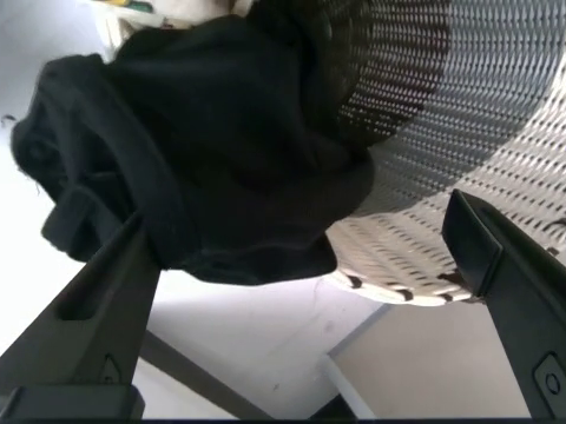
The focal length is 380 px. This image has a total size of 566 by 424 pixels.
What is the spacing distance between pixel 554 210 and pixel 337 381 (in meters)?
0.80

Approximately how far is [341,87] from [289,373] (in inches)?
29.62

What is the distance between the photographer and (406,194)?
0.44 meters

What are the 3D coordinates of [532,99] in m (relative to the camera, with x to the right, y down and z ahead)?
(0.312, -0.141, 0.476)

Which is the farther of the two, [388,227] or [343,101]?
[343,101]

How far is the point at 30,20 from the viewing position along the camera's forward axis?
1.566 feet

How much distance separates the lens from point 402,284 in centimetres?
26.2

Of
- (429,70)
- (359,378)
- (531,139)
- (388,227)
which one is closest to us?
(388,227)

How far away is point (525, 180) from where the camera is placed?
409mm

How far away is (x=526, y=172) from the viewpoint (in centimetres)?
41.8

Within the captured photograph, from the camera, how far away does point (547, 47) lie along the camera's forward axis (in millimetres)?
450

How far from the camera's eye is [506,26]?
47.2 cm

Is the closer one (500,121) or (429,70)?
(500,121)

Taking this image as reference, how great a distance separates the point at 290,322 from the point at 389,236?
63.7 cm

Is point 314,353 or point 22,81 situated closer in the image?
point 22,81

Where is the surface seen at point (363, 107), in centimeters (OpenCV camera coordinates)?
(13.3, -17.3, 63.5)

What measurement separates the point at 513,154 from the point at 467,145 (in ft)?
0.19

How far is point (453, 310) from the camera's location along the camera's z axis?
0.97 m

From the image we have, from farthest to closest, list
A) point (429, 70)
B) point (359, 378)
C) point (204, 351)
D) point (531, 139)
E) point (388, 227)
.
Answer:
point (359, 378) > point (204, 351) > point (429, 70) > point (531, 139) > point (388, 227)

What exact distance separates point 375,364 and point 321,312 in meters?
0.20

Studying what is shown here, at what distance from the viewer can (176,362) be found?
0.79 meters

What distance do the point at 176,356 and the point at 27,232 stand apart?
1.274 feet

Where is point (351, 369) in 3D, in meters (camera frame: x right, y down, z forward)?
(0.181, 0.415, 1.005)
